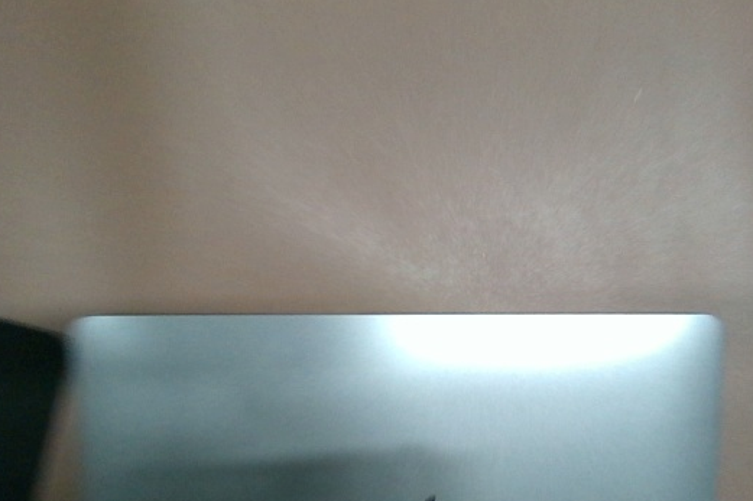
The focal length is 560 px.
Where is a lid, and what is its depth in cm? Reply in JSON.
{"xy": [398, 432], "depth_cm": 27.0}
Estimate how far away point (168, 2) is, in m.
0.250
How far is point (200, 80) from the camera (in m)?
0.254
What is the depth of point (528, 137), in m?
0.270
